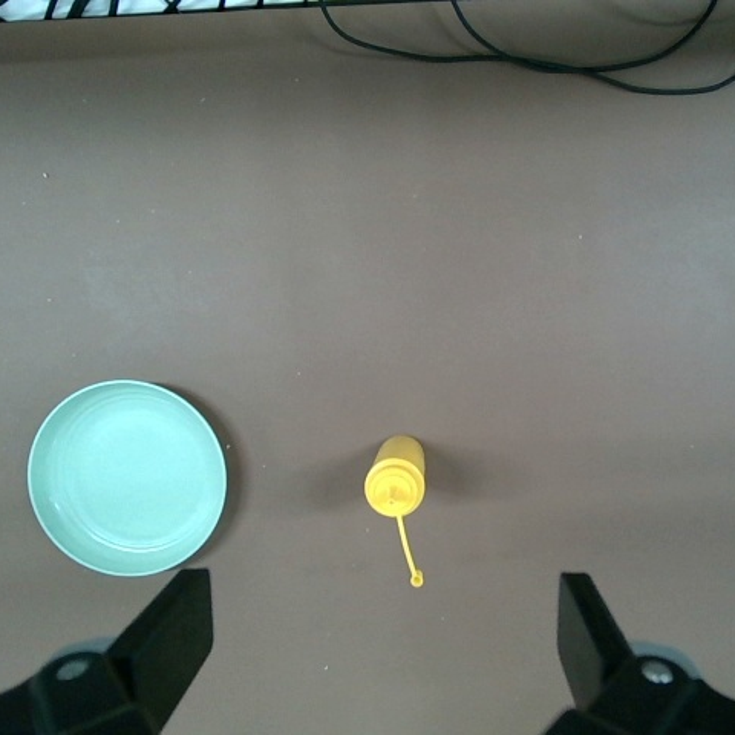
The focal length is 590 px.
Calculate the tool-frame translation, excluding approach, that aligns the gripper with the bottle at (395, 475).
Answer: Left 0.5 inches; down 2.2 inches
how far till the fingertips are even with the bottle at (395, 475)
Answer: 11.6 inches
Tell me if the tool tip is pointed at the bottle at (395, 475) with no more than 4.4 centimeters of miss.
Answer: No
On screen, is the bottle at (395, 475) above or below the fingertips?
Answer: Above
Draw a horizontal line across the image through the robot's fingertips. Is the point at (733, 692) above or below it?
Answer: Below
